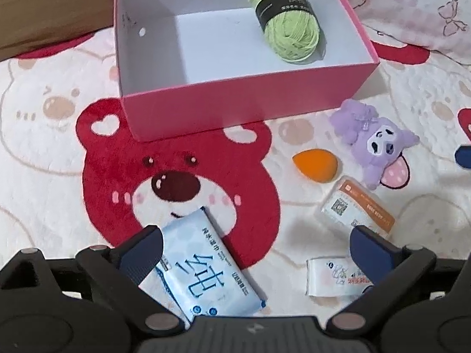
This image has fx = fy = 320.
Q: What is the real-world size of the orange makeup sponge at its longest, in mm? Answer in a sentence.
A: The span of the orange makeup sponge along its longest direction is 55 millimetres.
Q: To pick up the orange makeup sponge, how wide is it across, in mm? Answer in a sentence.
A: Width-wise, the orange makeup sponge comes in at 36 millimetres.
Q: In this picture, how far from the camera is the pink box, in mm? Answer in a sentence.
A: The depth at the pink box is 415 millimetres.
